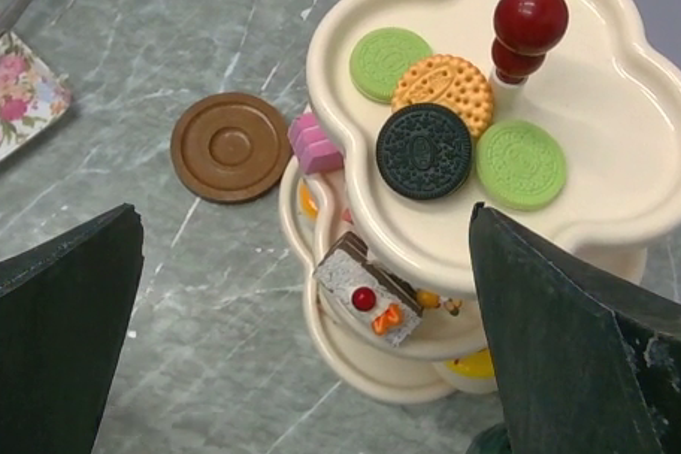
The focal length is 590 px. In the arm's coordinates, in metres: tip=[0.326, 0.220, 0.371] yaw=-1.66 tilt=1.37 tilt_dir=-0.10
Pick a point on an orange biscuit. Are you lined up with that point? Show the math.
Orange biscuit: at (445, 81)
Going straight down, the gripper lands at: (295, 382)
Gap right in the picture ≈ 0.067 m
Gap up in the picture ≈ 0.107 m
Picture right, in the arm's axes = (cos(yaw), sin(yaw)) = (cos(-1.66), sin(-1.66)) = (-0.089, -0.996)
Picture up, in the arm's axes = (-sin(yaw), cos(yaw)) = (0.996, -0.089)
Move = gap right * picture right + gap up * picture up = 0.067 * (-0.089, -0.996) + 0.107 * (0.996, -0.089) = (0.101, -0.076) m
Target = tip + move = (0.326, 0.220) + (0.101, -0.076) = (0.427, 0.144) m
Distance to move = sqrt(0.101^2 + (-0.076)^2) = 0.126 m
Lined up (within 0.02 m)? 0.126 >= 0.02, so no
